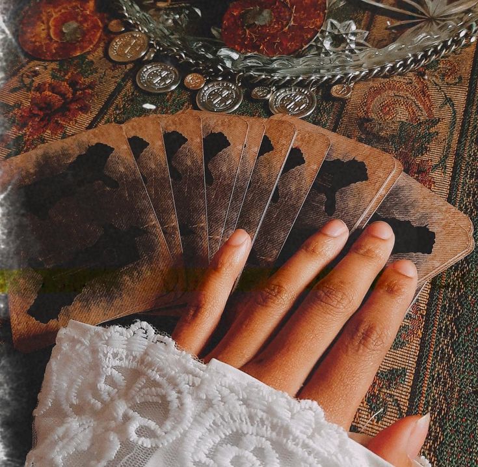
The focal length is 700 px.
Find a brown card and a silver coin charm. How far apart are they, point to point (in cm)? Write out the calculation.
Brown card: at (80, 236), depth: about 30.4 cm
Silver coin charm: at (292, 101), depth: about 33.4 cm
Gap across the image: about 11.5 cm
Depth gap = 33.4 - 30.4 = 3.0 cm
Straight-line distance = sqrt(gap across the image^2 + depth gap^2) = sqrt(11.5^2 + 3.0^2) = 11.9 cm
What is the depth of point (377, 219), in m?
0.29
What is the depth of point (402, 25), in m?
0.34
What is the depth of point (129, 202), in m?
0.31
